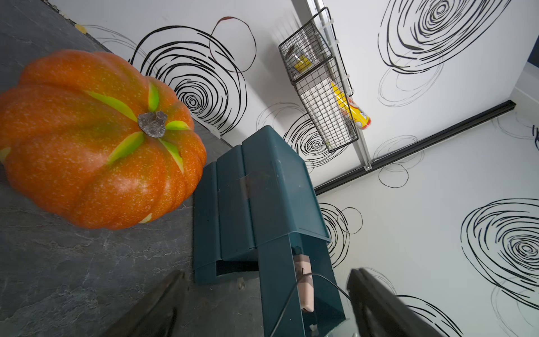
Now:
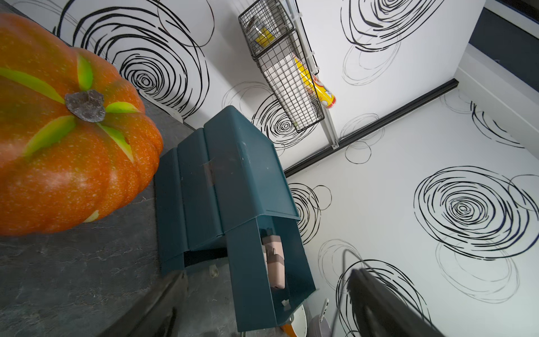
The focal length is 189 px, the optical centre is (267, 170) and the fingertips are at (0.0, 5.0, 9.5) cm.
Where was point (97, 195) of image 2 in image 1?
[153, 200]
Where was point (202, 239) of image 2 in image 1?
[234, 250]
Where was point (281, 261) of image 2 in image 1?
[311, 282]
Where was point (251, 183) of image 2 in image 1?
[285, 199]
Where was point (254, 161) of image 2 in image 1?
[288, 178]
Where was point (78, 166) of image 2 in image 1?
[143, 174]
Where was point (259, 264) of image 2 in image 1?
[290, 281]
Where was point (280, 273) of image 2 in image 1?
[309, 294]
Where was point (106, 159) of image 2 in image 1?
[164, 169]
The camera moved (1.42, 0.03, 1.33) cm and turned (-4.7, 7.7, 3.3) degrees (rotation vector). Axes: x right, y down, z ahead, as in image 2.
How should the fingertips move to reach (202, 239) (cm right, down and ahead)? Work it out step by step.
Match in image 1: (234, 250)
Lens distortion: small
With the camera's turn undone = (234, 250) rotated by (4.7, -7.7, -3.3) degrees = (213, 237)
Shift in x = 213 - 202 = 11 px
Pixels from centre = 213 - 267 = -54 px
Depth = (focal length · move right - pixels from centre · move ahead) / shift = (189 · 1.42 - (-54) · 1.33) / 11 = (268.38 - (-71.82)) / 11 = 340.2 / 11 = 30.9 cm
Right of the camera ≈ -10.7 cm
Down from the camera ≈ 10.5 cm
Offset = (right, down, depth) - fingertips = (-10.7, 10.5, 30.9) - (0.0, 5.0, 9.5) = (-10.7, 5.5, 21.4) cm
Between the fingers? no
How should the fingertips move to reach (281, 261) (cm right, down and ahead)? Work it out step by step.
Match in image 1: (311, 282)
Lens distortion: small
With the camera's turn undone = (311, 282) rotated by (4.7, -7.7, -3.3) degrees = (289, 258)
Shift in x = 289 - 281 = 8 px, too small to triangulate
Depth by eye ≈ 32.7 cm
Right of the camera ≈ 2.5 cm
Down from the camera ≈ 14.7 cm
Offset = (right, down, depth) - fingertips = (2.5, 14.7, 32.7) - (0.0, 5.0, 9.5) = (2.5, 9.7, 23.2) cm
Between the fingers? no
